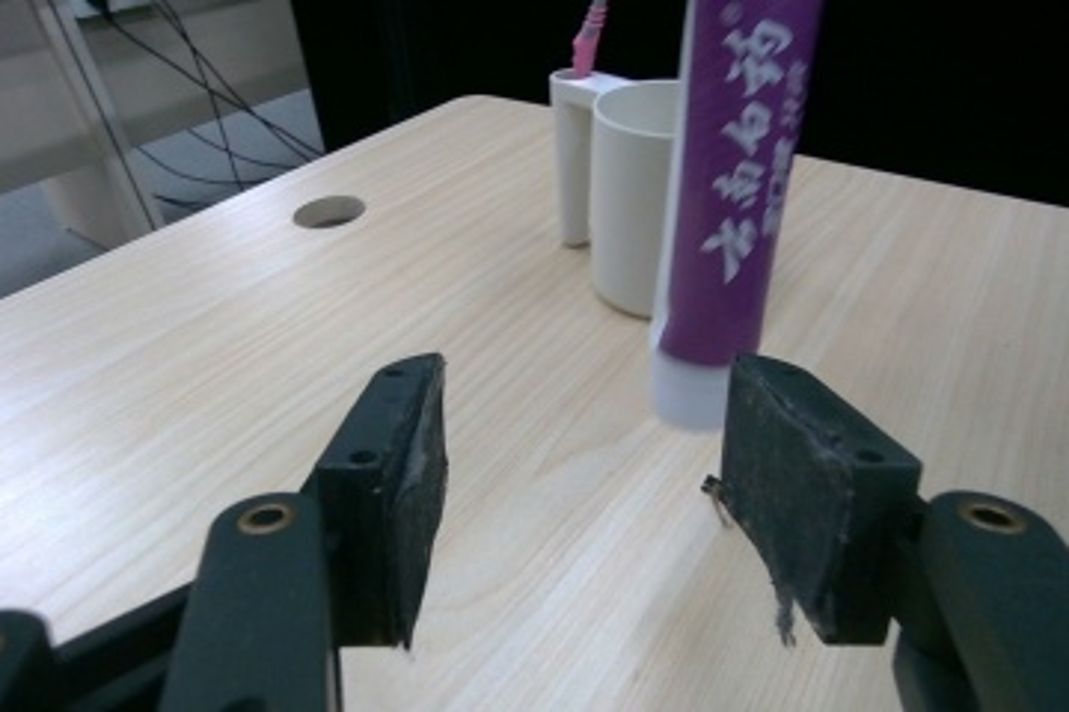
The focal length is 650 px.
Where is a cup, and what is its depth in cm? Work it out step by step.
Position in the image: (610, 182)
Edge pixels: (596, 288), (615, 78)
Size in pixels = √((615 - 596)² + (288 - 78)²) = 211 px
True size ≈ 10.4 cm
Distance from the camera = focal length × true size / size in pixels = 650 × 10.4 / 211 = 32.0 cm
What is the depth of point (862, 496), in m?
0.071
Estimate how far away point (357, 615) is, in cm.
7.5
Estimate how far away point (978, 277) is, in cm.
35.1
